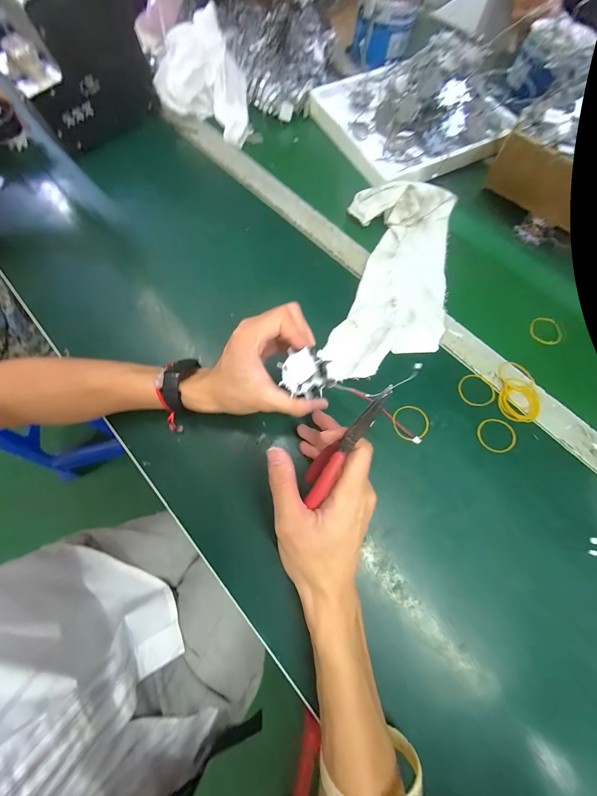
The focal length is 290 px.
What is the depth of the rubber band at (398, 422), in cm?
31.6
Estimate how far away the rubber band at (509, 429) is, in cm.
31.2
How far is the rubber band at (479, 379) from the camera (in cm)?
32.8
